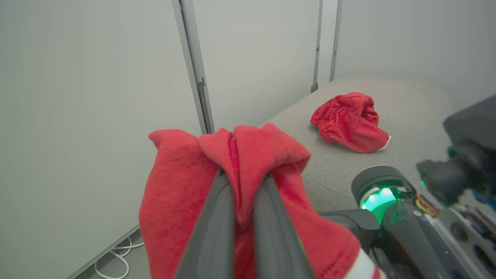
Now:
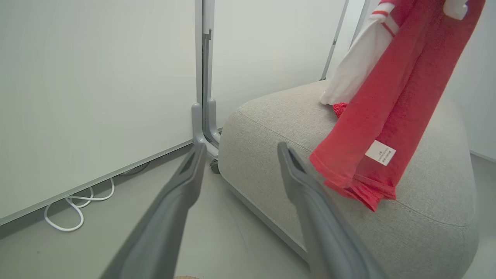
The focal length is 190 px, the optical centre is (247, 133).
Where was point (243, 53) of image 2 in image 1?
[235, 87]
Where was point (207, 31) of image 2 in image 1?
[200, 80]
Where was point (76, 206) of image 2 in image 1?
[120, 255]
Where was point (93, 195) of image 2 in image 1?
[131, 243]
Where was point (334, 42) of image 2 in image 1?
[317, 49]
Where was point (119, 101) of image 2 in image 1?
[139, 160]
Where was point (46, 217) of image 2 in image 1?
[97, 270]
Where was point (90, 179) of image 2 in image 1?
[127, 230]
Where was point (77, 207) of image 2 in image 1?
[121, 256]
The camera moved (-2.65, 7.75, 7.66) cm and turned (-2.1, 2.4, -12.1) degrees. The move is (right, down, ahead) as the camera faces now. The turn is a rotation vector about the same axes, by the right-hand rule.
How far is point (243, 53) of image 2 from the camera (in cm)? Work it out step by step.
Same point in image 1: (235, 87)
Lens distortion: small
Corrected for the turn = (235, 87) rotated by (2.1, -2.4, 12.1) degrees = (238, 77)
Shift in y = 77 − 53 = 24 px
Pixels from centre = 77 − 133 = -56 px
Depth = (focal length × move down − pixels from centre × move ahead) / shift = (190 × 7.75 − (-56) × 7.66) / 24 = (1472.5 − (-428.96)) / 24 = 1901.46 / 24 = 79.2 cm
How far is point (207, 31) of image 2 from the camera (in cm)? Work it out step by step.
Same point in image 1: (200, 80)
Lens distortion: small
Corrected for the turn = (200, 80) rotated by (2.1, -2.4, 12.1) degrees = (204, 62)
Shift in y = 62 − 31 = 31 px
Pixels from centre = 62 − 133 = -71 px
Depth = (focal length × move down − pixels from centre × move ahead) / shift = (190 × 7.75 − (-71) × 7.66) / 31 = (1472.5 − (-543.86)) / 31 = 2016.36 / 31 = 65.0 cm
